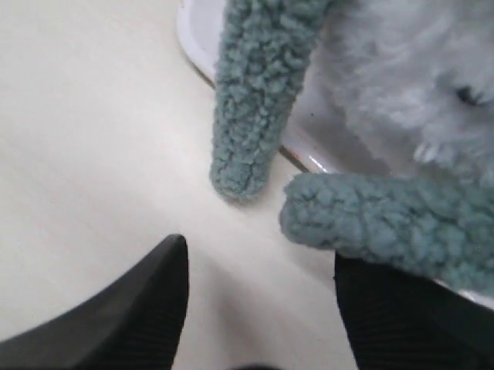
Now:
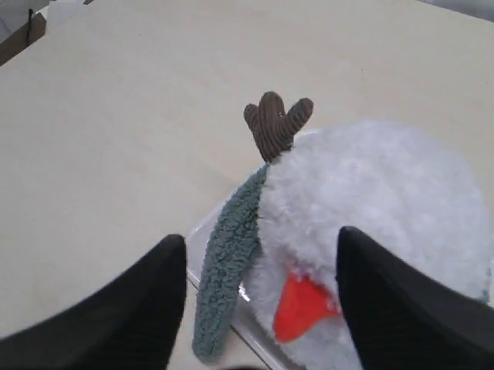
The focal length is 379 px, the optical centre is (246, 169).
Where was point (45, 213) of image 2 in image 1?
out of view
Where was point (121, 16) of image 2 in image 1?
out of view
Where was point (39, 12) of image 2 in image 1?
out of view
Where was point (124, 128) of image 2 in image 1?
out of view
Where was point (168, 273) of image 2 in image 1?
on the gripper
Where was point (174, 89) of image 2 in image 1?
out of view
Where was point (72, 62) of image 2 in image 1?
out of view
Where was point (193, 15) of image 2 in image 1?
out of view
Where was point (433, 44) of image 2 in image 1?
out of view
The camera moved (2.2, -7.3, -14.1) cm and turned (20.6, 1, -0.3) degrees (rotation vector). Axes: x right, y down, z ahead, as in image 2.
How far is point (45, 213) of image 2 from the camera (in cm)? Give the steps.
Same point in image 1: out of view, so can't triangulate
Depth ≈ 38.6 cm
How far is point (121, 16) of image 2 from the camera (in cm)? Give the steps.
Same point in image 1: out of view, so can't triangulate
Depth ≈ 56.8 cm
